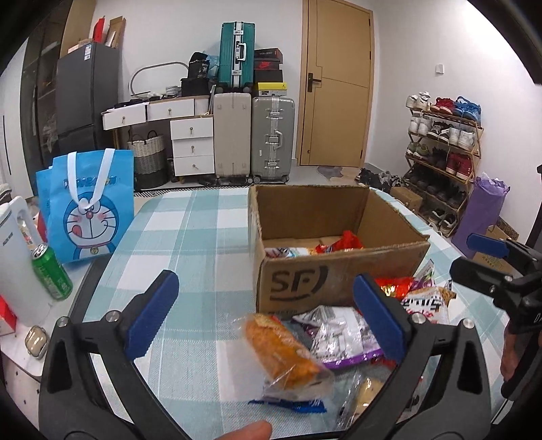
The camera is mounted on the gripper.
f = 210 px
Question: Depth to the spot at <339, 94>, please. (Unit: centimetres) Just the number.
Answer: 210.6

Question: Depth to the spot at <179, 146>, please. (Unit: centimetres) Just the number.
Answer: 161.7

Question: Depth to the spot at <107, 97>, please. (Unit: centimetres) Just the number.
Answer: 137.6

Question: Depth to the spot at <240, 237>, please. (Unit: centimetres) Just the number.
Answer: 38.9

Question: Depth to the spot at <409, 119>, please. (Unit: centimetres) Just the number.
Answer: 173.0

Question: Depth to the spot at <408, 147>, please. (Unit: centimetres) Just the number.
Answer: 148.8

